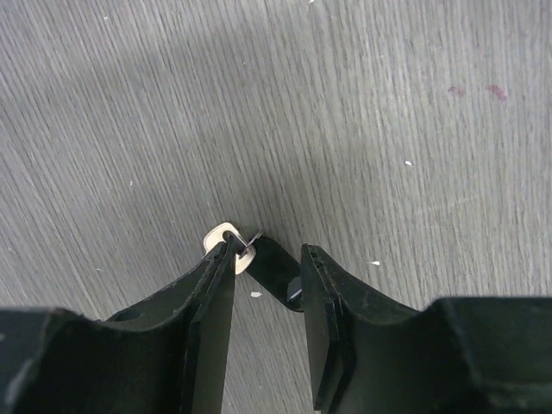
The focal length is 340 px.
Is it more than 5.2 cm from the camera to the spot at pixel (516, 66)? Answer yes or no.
yes

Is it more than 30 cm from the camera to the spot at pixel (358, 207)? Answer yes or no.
no

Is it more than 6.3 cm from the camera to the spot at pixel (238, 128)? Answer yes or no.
yes

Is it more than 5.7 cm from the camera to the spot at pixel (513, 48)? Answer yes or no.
yes

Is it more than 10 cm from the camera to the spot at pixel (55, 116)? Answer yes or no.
yes

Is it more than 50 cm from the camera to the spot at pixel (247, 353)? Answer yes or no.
no

